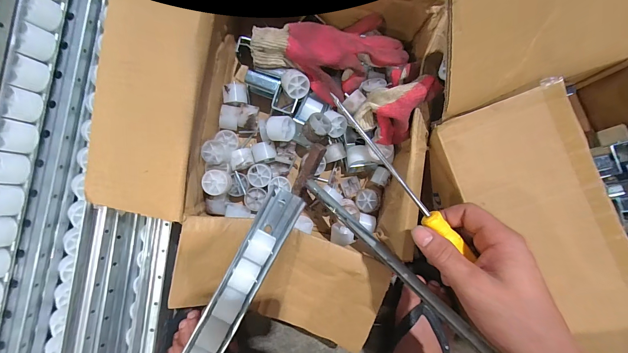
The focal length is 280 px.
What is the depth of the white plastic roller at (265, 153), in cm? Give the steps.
Edge pixels: (251, 152), (276, 152)
Physical size ~ 3.8 cm
Size in pixels = 276 - 251 = 25 px
Depth = focal length * physical size / size in pixels = 280 * 3.8 / 25 = 42.6 cm
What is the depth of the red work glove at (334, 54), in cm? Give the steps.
Edge pixels: (252, 33), (407, 63)
Physical size ~ 21.8 cm
Size in pixels = sqrt((407 - 252)**2 + (63 - 33)**2) = 158 px
Depth = focal length * physical size / size in pixels = 280 * 21.8 / 158 = 38.6 cm
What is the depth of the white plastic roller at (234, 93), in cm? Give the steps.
Edge pixels: (222, 93), (248, 93)
Physical size ~ 3.8 cm
Size in pixels = 248 - 222 = 26 px
Depth = focal length * physical size / size in pixels = 280 * 3.8 / 26 = 40.9 cm
